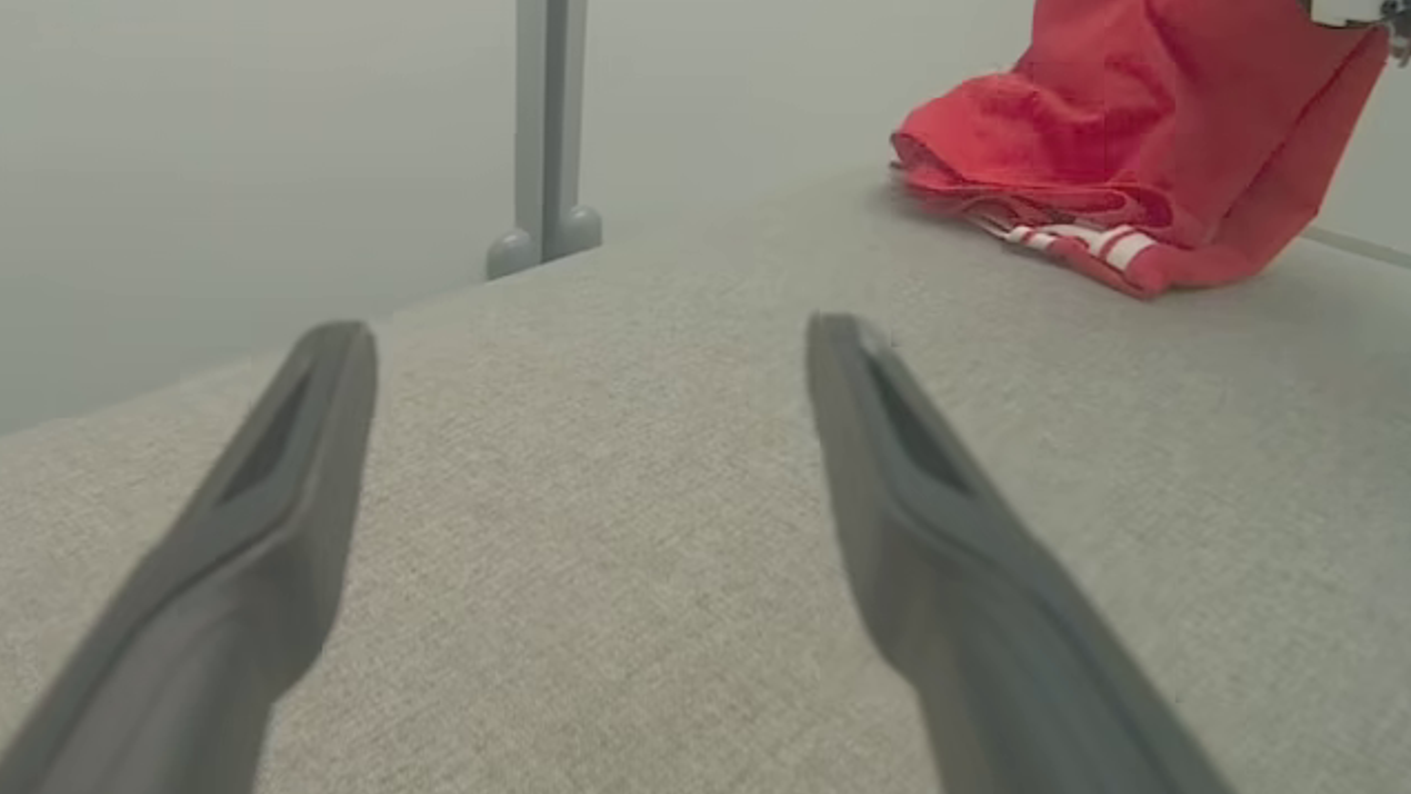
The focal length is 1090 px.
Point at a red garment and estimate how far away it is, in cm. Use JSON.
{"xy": [1141, 112], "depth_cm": 45.8}
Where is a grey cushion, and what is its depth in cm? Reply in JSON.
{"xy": [1407, 579], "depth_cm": 26.8}
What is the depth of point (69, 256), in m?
0.578
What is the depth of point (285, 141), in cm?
64.1
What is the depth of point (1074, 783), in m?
0.062
